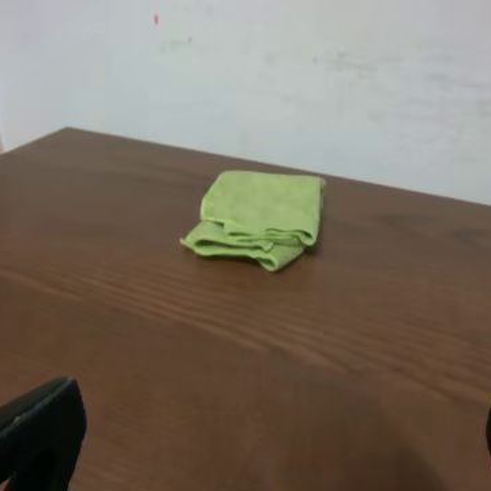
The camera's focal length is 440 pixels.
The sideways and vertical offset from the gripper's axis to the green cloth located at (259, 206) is 2.4 cm left and 9.0 cm down.
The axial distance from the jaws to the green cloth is 35.1 cm.
